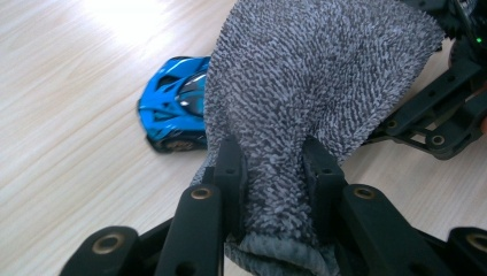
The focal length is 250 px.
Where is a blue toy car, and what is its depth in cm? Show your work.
Location: (171, 104)
Endpoints: (171, 151), (174, 58)
Apparent size = √((174 - 171)² + (151 - 58)²) = 93 px
Physical size ≈ 6.8 cm
Distance = focal length · physical size / apparent size = 250 · 6.8 / 93 = 18.3 cm
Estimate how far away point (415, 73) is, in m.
0.09
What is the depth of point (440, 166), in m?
0.17
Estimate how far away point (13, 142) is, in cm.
18.7
